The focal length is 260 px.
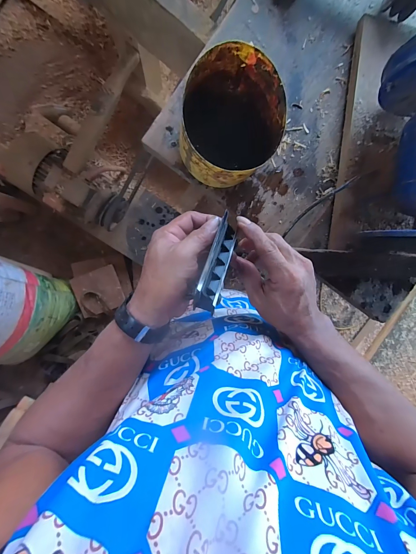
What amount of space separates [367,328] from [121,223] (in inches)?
57.43

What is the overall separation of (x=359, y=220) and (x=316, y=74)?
1.014ft

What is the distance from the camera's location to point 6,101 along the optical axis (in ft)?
3.86

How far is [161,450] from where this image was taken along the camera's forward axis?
19.3cm

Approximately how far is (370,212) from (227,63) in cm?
38.5

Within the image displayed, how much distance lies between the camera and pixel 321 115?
0.53 metres

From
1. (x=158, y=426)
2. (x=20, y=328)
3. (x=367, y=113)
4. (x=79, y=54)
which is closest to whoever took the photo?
(x=158, y=426)

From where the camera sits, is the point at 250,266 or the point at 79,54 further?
the point at 79,54

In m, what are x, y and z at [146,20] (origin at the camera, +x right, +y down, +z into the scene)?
(-0.144, -0.605, 0.595)

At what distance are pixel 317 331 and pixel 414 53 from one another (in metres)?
0.42

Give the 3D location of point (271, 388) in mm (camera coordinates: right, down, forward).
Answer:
(67, 117, 270)

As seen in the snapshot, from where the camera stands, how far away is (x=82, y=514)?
6.03 inches

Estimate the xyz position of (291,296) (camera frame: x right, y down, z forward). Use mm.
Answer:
(95, 22, 287)

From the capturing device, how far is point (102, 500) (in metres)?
0.16

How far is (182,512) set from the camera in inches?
6.30

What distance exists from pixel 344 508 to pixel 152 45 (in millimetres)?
938

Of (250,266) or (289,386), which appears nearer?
(289,386)

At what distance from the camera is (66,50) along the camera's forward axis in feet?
3.80

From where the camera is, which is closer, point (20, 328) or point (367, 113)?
point (367, 113)

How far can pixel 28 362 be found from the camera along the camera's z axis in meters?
1.42

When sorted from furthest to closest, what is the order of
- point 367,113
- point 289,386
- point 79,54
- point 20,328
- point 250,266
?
point 79,54, point 20,328, point 367,113, point 250,266, point 289,386

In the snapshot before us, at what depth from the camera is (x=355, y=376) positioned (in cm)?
31.6

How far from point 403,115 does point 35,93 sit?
1465mm
